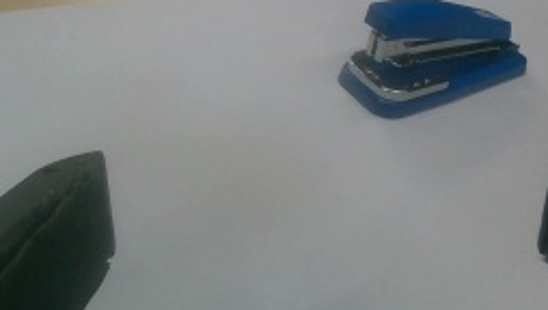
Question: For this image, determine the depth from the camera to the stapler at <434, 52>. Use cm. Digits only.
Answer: 29.0

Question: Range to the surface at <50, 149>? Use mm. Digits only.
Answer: 243

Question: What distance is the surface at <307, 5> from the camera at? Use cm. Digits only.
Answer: 39.6

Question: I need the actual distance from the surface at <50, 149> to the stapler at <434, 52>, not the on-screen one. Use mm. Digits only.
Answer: 231

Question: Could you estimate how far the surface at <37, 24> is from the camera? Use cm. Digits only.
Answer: 34.4

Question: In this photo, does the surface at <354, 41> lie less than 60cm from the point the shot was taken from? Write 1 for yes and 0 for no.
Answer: 1

